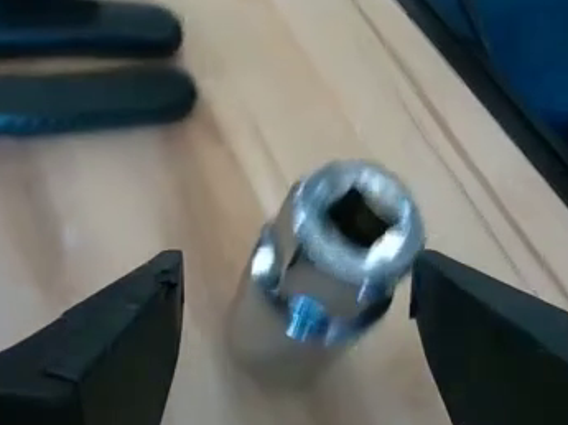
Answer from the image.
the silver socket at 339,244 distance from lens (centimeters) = 9
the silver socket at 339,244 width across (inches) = 1
